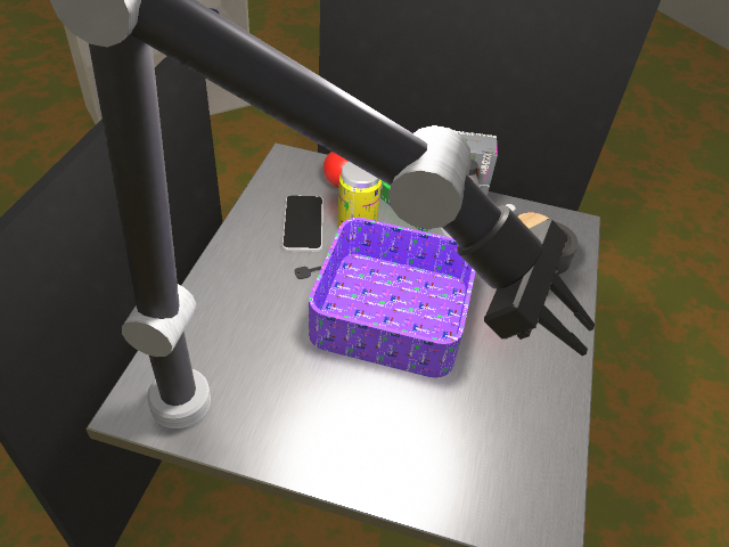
In this photo, of pixel <568, 161> and the bin at <392, 295>, the more distant one is pixel <568, 161>.
The phone at <303, 223> appears at a camera distance of 1.26 m.
Going straight from pixel <568, 161> to pixel <595, 484> covers 0.83 m.
Measured point to point, the bin at <392, 295> and the phone at <303, 223> are 0.24 m apart.
From the viewpoint of this photo, the jar at <358, 194> is 1.16 m away.
